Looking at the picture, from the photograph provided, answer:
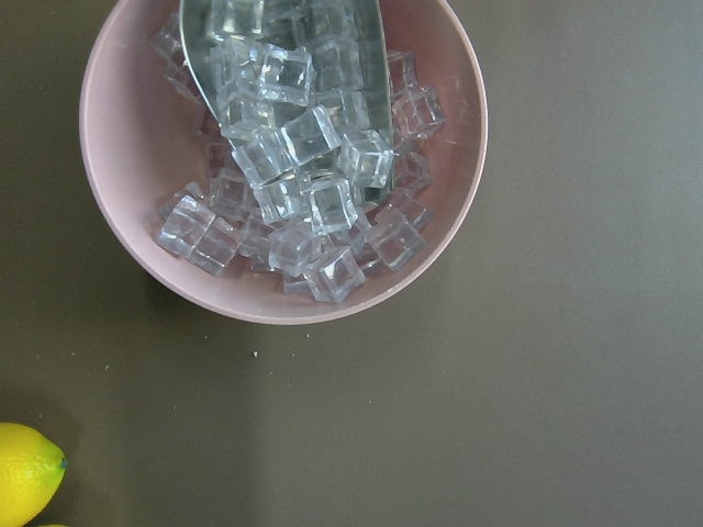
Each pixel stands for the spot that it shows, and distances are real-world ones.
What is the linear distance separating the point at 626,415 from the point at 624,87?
234mm

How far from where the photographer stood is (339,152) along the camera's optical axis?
0.861ft

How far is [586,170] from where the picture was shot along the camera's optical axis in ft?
1.178

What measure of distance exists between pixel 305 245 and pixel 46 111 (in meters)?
0.216

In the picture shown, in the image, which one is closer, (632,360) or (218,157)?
(218,157)

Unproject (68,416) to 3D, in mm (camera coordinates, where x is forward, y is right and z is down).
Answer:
(342, -192, 104)

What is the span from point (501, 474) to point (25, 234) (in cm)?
36.5

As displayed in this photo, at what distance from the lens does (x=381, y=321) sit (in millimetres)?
352

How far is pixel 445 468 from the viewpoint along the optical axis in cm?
35.4

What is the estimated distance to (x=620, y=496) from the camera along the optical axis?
0.360 metres

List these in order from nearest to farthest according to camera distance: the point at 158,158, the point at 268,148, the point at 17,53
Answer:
the point at 268,148
the point at 158,158
the point at 17,53

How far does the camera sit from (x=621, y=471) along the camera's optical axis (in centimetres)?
36.0

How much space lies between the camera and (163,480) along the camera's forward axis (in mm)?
345

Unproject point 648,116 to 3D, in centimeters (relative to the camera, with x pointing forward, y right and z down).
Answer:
(36.1, 21.1, -10.3)

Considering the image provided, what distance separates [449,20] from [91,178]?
0.639 feet

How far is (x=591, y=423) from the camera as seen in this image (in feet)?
1.179

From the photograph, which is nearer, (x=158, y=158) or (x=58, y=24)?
(x=158, y=158)

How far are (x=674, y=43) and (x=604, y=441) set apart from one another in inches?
11.38

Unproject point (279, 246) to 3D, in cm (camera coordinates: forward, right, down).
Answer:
(27.3, -3.9, -0.8)

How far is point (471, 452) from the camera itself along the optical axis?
13.99 inches

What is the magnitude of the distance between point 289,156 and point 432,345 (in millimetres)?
171

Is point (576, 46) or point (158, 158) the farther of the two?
point (576, 46)

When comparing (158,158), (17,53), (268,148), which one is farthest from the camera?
(17,53)
